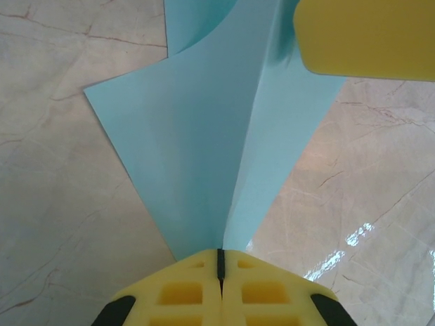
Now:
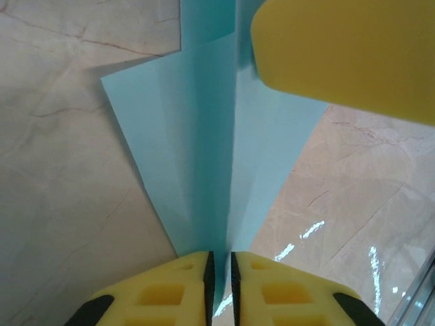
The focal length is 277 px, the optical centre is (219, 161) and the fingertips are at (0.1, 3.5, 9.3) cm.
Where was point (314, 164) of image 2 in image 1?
[324, 144]
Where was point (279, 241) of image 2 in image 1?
[290, 219]
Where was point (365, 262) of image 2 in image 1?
[394, 248]
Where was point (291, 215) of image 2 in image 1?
[302, 194]
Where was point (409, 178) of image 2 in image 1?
out of view
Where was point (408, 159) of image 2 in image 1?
out of view
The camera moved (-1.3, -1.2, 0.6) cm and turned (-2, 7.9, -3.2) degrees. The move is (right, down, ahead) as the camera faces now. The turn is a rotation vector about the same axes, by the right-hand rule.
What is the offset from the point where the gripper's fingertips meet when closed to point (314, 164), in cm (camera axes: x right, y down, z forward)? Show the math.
Match in image 1: (324, 144)
Lens distortion: small
With the camera's turn undone = (324, 144) rotated by (2, -7.9, 3.2) degrees = (283, 140)
Shift in x = 283 − 314 = -31 px
Pixels from centre = 283 − 219 = 64 px
Depth = (focal length × move right − pixels from centre × move ahead) ÷ shift = (277 × (-1.3) − 64 × 0.6) ÷ (-31) = (-360.1 − 38.4) ÷ (-31) = -398.5 ÷ (-31) = 12.9 cm
Right of the camera = (x − centre x) × depth ÷ focal length = (314 − 219) × 12.9 ÷ 277 = 4.4 cm
Down from the camera = (y − centre y) × depth ÷ focal length = (164 − 161) × 12.9 ÷ 277 = 0.1 cm
Offset = (right, down, depth) − fingertips = (4.4, 0.1, 12.9) − (0.1, 3.5, 9.3) = (4.3, -3.4, 3.6) cm
Between the fingers? no
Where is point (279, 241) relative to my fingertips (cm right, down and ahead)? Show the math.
Match in image 1: (290, 219)
Lens distortion: small
With the camera's turn undone = (290, 219) rotated by (2, -7.9, 3.2) degrees = (247, 210)
Shift in x = 247 − 279 = -32 px
Pixels from centre = 247 − 219 = 28 px
Depth = (focal length × move right − pixels from centre × move ahead) ÷ shift = (277 × (-1.3) − 28 × 0.6) ÷ (-32) = (-360.1 − 16.8) ÷ (-32) = -376.9 ÷ (-32) = 11.8 cm
Right of the camera = (x − centre x) × depth ÷ focal length = (279 − 219) × 11.8 ÷ 277 = 2.6 cm
Down from the camera = (y − centre y) × depth ÷ focal length = (241 − 161) × 11.8 ÷ 277 = 3.4 cm
Offset = (right, down, depth) − fingertips = (2.6, 3.4, 11.8) − (0.1, 3.5, 9.3) = (2.5, -0.1, 2.5) cm
Between the fingers? no
